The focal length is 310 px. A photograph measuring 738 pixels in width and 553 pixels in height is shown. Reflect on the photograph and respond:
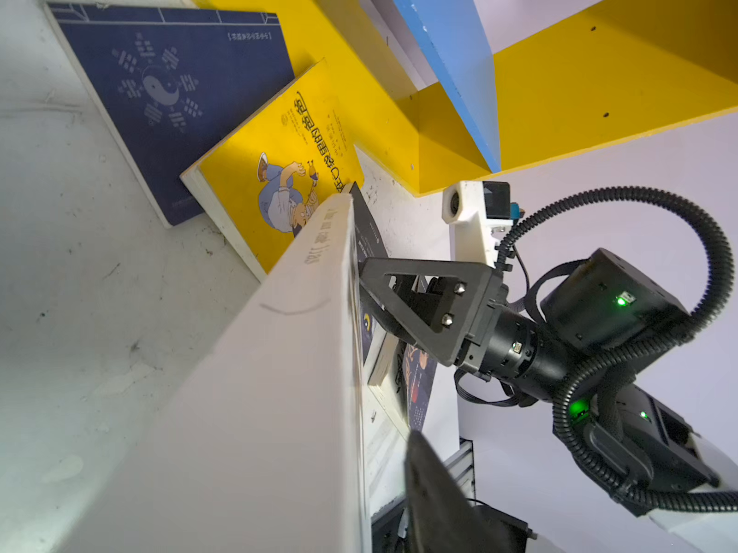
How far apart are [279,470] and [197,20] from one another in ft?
0.971

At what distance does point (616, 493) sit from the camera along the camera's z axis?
0.242 m

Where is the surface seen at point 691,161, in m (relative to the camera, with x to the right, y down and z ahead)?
(0.531, -0.180, 0.576)

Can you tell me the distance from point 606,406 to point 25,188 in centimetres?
39.5

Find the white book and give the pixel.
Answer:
(261, 383)

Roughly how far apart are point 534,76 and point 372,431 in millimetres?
535

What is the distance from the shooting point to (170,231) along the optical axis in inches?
8.35

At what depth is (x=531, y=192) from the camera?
2.303 ft

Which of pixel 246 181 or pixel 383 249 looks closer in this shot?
pixel 246 181

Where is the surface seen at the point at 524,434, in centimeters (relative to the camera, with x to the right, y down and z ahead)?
(30.9, 29.7, 67.0)

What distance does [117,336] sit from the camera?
0.179m

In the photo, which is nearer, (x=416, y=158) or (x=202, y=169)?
(x=202, y=169)

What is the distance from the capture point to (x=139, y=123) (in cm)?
19.0

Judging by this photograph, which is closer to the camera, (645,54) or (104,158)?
(104,158)

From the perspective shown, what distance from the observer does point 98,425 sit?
0.168m

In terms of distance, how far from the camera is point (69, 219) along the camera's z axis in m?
0.164

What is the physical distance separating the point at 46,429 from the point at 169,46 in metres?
0.240

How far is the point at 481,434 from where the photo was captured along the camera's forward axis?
0.712 metres
